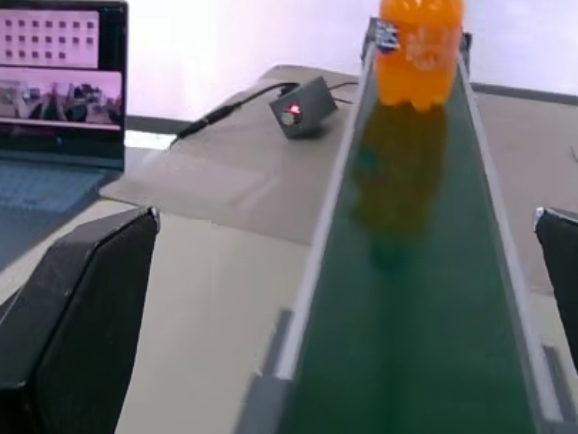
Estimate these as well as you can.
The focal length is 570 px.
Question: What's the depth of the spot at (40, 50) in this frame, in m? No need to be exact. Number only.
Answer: 0.77

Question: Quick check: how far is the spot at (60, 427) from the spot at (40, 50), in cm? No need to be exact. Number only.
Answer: 81

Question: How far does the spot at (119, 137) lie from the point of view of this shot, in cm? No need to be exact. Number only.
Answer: 78

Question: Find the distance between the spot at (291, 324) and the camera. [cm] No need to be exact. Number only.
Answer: 23

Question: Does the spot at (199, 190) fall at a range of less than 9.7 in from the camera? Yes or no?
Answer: No.

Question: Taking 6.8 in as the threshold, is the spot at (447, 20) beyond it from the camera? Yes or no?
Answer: Yes.

